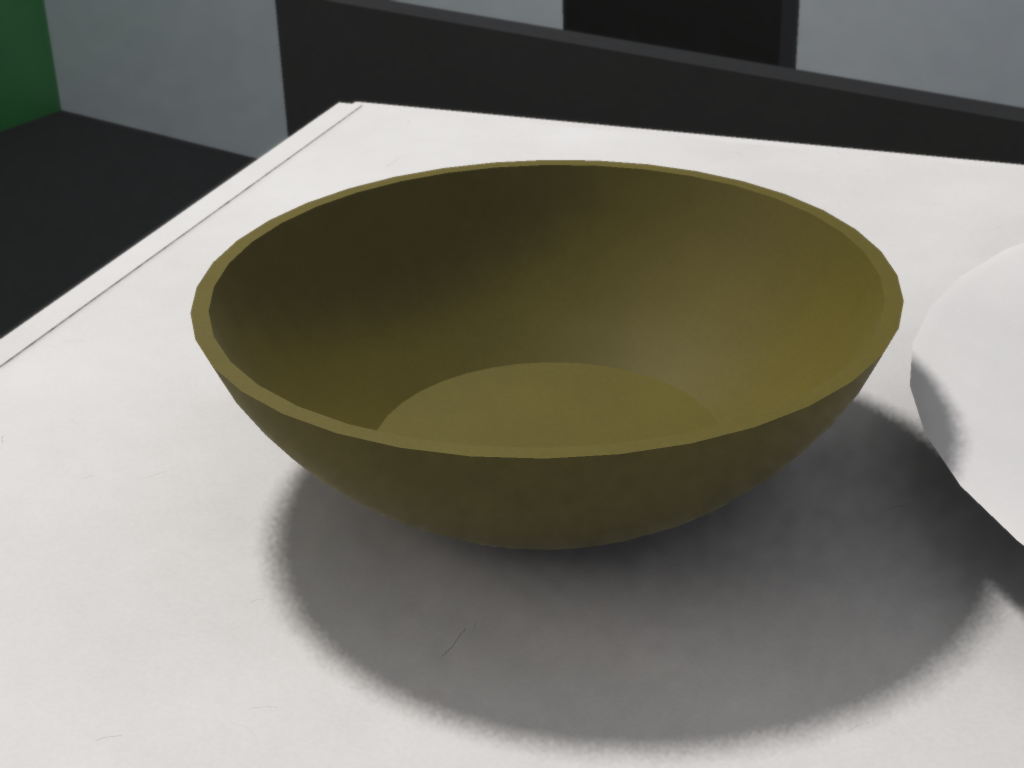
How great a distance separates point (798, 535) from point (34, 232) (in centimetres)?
338.6

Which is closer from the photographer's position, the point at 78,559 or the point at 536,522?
the point at 536,522

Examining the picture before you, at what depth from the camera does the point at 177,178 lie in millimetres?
3740

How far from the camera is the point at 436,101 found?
3.225ft

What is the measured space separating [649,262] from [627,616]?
0.094 m

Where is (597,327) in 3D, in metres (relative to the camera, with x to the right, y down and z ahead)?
(0.017, -0.011, 0.328)

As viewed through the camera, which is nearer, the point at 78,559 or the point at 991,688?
the point at 991,688

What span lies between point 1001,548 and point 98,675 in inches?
5.72

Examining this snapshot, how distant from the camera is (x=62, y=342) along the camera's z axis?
34.9cm

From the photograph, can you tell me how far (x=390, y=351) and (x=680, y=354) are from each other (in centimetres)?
5.6

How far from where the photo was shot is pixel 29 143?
398.0 cm

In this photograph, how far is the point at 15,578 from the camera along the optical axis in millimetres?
271

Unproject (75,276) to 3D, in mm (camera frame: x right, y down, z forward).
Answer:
(-863, -213, 3266)

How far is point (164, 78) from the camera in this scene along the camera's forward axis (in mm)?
3923

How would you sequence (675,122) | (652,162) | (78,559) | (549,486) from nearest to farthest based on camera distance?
(549,486) < (78,559) < (652,162) < (675,122)

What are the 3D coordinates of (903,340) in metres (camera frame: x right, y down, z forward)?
(0.080, -0.009, 0.339)

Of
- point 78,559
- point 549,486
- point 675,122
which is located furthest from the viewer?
point 675,122

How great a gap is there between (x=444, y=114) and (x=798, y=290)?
194 mm

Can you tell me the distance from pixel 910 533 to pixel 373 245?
0.386ft

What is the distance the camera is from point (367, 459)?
0.240 m

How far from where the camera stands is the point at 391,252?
0.326 m

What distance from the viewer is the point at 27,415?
321 mm
